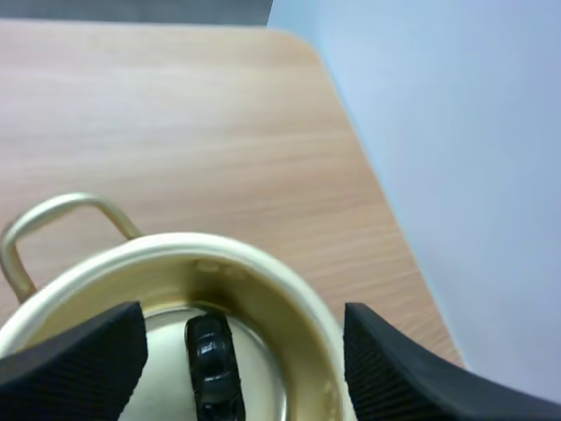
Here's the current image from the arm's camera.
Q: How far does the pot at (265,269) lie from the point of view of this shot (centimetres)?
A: 18.9 cm
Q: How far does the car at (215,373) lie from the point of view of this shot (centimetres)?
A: 18.4 cm
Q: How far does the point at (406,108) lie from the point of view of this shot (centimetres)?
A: 28.3 cm
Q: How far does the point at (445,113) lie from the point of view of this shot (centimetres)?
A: 24.8 cm
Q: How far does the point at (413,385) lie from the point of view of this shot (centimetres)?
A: 6.6 cm
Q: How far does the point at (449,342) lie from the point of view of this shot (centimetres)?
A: 27.0 cm
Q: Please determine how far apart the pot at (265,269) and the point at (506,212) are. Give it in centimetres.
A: 15.1 cm
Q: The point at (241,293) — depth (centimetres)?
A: 20.4 cm
